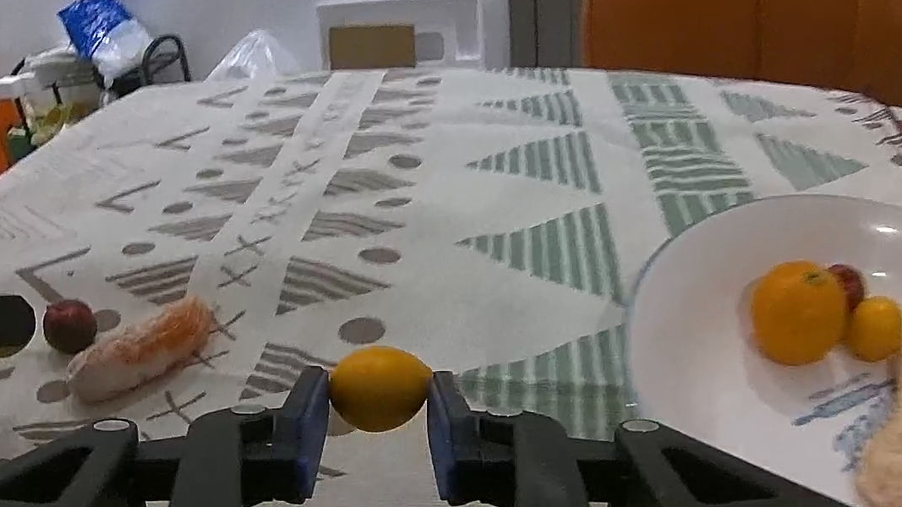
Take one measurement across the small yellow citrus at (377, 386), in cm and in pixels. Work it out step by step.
True size: about 1.9 cm
Opposite edges: (367, 431), (387, 346)
Size in pixels = sqrt((387 - 367)^2 + (431 - 346)^2) = 87 px
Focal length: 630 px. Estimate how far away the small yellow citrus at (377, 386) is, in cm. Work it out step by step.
Distance = focal length * true size / size in pixels = 630 * 1.9 / 87 = 13.8 cm
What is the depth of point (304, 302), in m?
0.267
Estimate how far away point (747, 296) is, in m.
0.212
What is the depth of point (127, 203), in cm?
36.7
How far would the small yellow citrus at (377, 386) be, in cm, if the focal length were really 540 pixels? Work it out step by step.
Distance = focal length * true size / size in pixels = 540 * 1.9 / 87 = 11.8 cm
